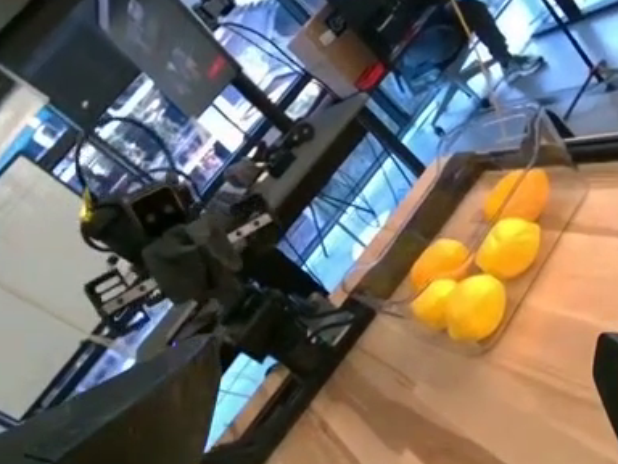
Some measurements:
Centering the tool tip on the yellow lemon at (507,252) calls for a sideways translation of 12.6 centimeters to the right.
In camera coordinates, the yellow lemon at (507,252) has a depth of 51.8 centimeters.
